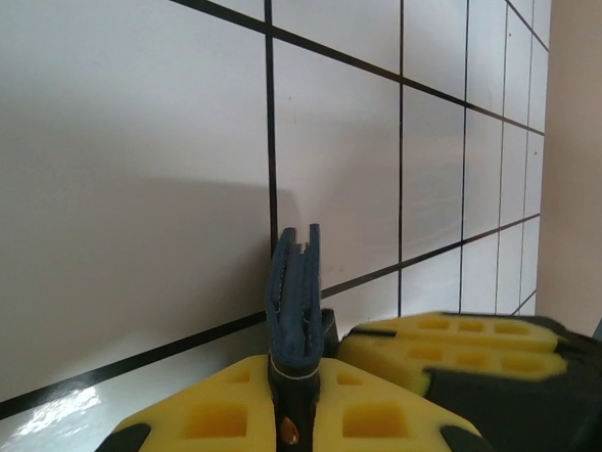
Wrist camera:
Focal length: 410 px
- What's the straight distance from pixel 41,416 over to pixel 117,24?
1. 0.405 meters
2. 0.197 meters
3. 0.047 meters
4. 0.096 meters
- 4
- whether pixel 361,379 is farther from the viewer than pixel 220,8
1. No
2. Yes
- 1
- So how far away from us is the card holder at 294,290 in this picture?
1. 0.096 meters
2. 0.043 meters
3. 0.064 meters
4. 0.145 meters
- 1
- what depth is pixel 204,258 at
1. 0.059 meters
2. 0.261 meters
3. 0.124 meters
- 3
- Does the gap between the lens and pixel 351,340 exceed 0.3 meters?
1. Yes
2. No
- 2
